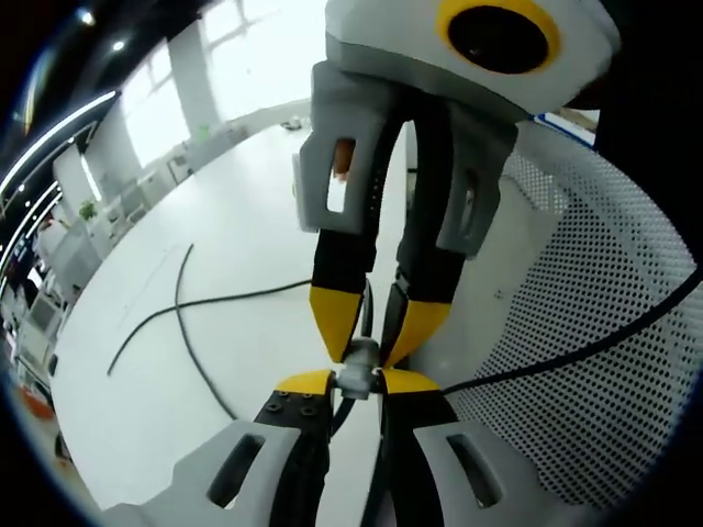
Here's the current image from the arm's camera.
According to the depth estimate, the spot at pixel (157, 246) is 50 centimetres from the camera.
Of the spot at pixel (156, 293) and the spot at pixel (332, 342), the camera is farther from the spot at pixel (156, 293).
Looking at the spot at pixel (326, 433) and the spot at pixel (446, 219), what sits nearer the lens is the spot at pixel (326, 433).
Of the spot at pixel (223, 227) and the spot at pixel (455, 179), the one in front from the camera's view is the spot at pixel (455, 179).
